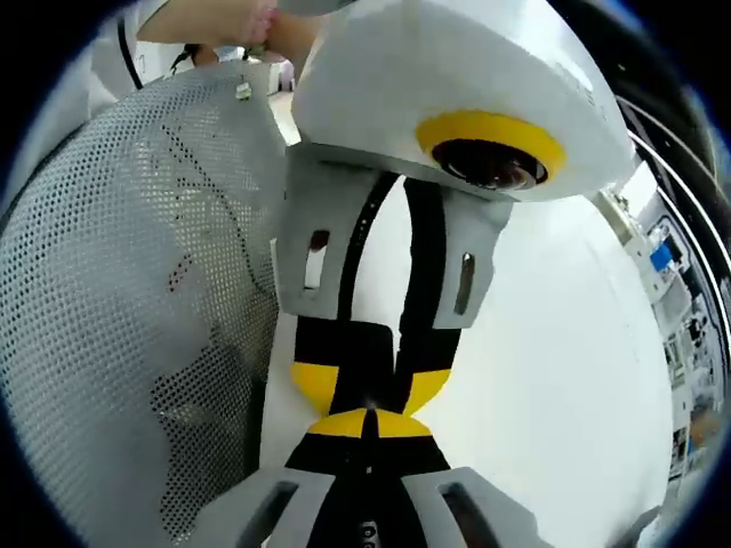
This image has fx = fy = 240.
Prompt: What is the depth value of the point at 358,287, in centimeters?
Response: 18.3 centimeters

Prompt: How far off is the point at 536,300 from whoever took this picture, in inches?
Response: 8.8 inches

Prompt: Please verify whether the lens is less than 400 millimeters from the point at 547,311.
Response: Yes

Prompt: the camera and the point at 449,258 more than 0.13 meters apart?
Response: No

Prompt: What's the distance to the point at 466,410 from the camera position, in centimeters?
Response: 14.8 centimeters

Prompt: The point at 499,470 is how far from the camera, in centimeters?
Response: 12.4 centimeters

